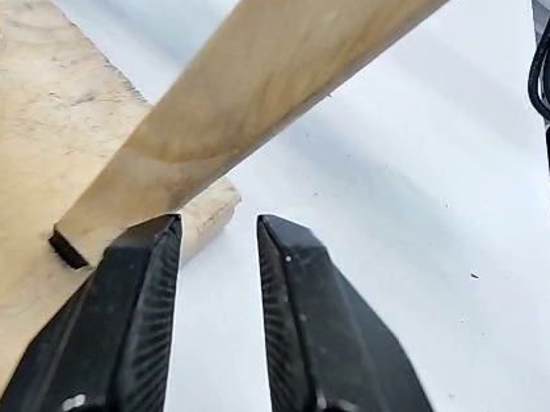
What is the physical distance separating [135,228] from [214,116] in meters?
0.029

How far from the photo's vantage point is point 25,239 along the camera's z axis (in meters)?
0.115

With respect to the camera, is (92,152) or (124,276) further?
(92,152)

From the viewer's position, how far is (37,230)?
0.119 metres

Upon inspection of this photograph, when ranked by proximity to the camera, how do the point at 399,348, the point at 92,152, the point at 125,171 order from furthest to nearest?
the point at 92,152 → the point at 125,171 → the point at 399,348

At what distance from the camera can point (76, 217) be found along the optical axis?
0.355 ft

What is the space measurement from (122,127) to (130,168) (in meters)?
0.070

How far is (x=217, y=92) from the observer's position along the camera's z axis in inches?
3.08

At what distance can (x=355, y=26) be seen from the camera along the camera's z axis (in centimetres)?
6.8

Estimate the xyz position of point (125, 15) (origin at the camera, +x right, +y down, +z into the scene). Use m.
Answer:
(-0.086, -0.111, 0.221)

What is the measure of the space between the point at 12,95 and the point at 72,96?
0.86 inches

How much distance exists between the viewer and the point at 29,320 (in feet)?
0.342

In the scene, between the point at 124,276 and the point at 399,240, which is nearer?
the point at 124,276

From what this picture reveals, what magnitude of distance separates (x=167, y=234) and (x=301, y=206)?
129 mm

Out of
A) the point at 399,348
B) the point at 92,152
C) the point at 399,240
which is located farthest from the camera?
the point at 399,240

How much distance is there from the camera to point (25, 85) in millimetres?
146

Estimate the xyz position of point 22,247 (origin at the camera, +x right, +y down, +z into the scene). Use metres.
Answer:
(-0.077, 0.013, 0.114)

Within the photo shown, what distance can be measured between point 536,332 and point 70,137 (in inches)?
10.45

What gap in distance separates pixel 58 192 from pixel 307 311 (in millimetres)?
106

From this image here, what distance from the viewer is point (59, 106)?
149 mm

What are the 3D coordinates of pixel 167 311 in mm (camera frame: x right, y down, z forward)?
(-21, 21, 77)

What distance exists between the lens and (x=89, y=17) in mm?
207
